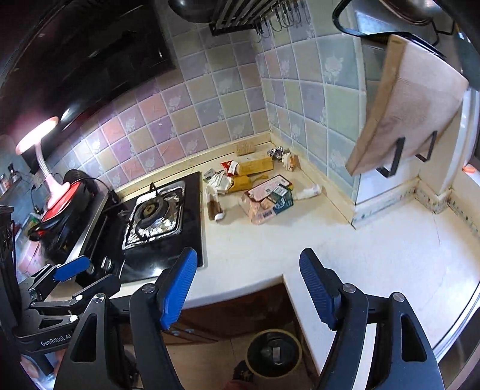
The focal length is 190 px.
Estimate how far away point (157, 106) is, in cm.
54.8
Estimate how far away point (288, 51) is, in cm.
32.3
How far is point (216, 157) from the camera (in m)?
0.71
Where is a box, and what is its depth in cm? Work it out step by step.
Position in the image: (270, 198)
Opposite edges: (244, 212), (292, 187)
Size in the image = sqrt((292 - 244)**2 + (212 - 187)**2) = 54 px
True size ~ 12.6 cm
Depth = focal length * true size / size in the image = 190 * 12.6 / 54 = 44.3 cm
